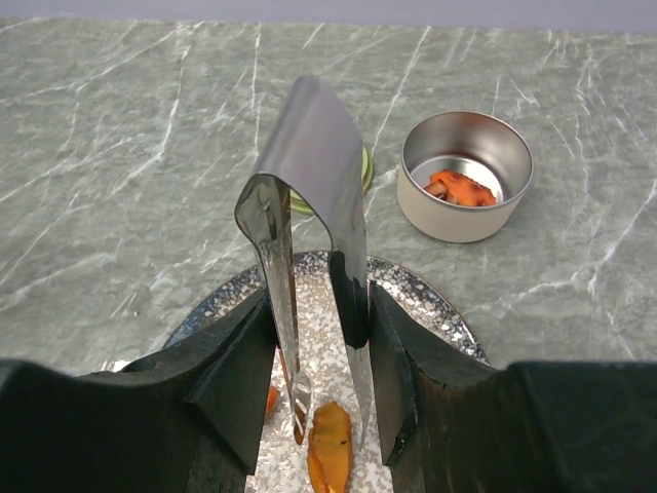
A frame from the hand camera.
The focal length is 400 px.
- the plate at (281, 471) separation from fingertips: 20.6 cm
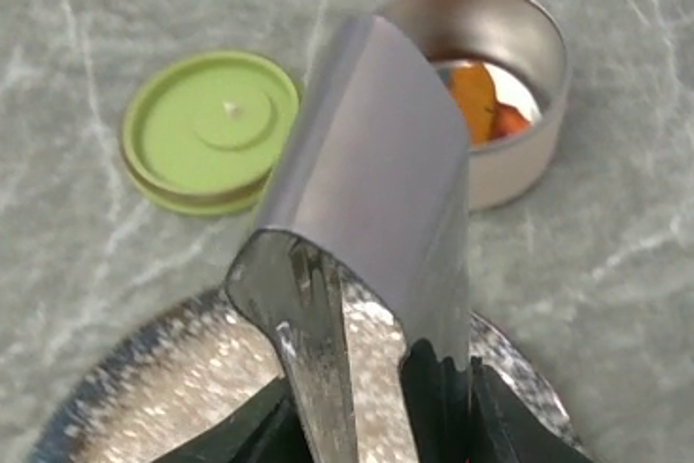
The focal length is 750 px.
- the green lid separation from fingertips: 33.0 cm
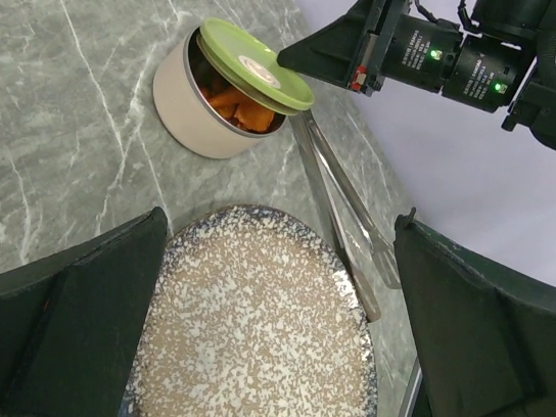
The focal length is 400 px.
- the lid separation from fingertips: 22.0 cm
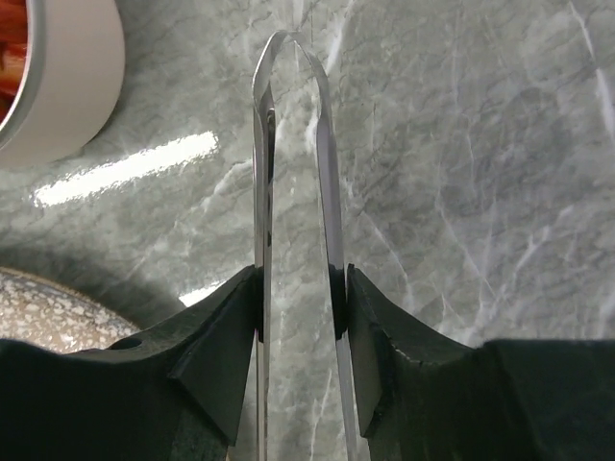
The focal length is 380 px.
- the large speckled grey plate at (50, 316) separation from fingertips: 15.3 cm
